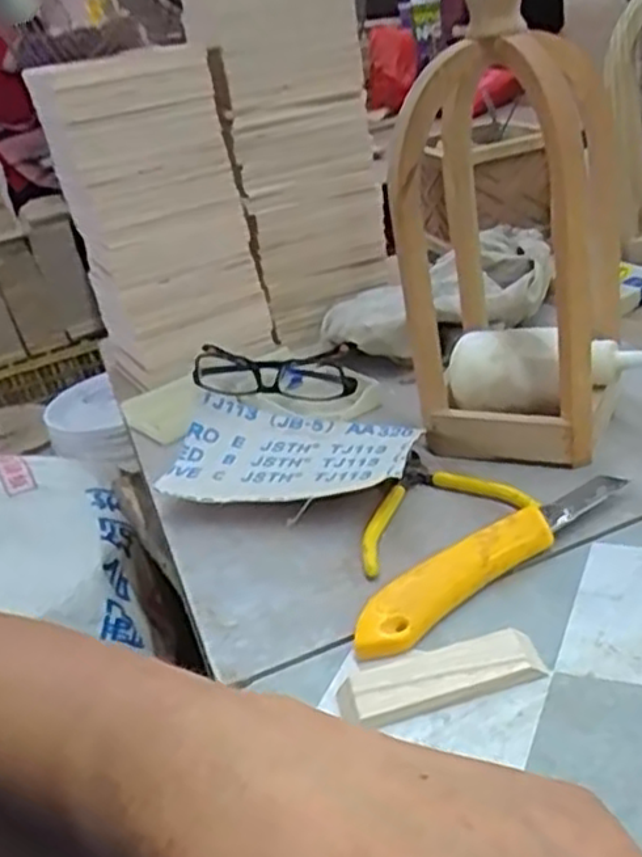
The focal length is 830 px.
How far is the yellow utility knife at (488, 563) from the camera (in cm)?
46.3
